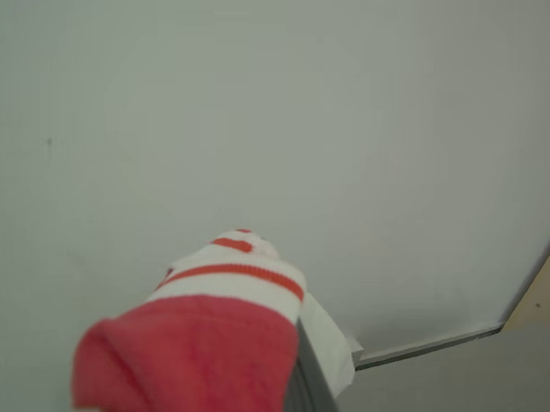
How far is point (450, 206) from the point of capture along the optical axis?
0.52 m

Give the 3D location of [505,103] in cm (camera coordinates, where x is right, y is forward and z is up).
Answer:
(37.3, 48.5, 16.7)

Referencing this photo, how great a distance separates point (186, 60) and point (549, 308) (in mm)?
1028

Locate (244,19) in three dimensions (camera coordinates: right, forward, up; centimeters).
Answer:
(-3.5, 32.7, 21.2)

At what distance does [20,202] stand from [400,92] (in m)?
0.52

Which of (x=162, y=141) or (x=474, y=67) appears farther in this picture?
(x=474, y=67)

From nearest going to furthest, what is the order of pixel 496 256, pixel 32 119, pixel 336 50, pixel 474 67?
pixel 32 119 → pixel 336 50 → pixel 474 67 → pixel 496 256

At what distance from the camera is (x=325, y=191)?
435 millimetres

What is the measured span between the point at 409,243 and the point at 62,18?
587 millimetres

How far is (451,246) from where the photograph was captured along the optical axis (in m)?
0.56

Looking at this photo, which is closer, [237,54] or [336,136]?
[237,54]

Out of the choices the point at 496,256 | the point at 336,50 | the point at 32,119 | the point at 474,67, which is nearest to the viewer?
the point at 32,119

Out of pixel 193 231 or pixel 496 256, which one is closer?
pixel 193 231

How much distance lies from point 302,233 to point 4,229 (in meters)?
0.40

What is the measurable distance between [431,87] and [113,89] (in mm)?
429

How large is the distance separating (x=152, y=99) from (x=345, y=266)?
0.40 metres

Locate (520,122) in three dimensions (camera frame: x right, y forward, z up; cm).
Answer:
(42.0, 51.0, 14.3)

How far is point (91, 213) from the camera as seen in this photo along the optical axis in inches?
13.14

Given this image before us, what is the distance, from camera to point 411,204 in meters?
0.49

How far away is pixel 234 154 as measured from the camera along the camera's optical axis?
371 millimetres

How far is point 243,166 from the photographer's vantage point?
0.38m

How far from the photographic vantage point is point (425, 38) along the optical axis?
0.41 m

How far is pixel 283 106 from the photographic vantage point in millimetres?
373
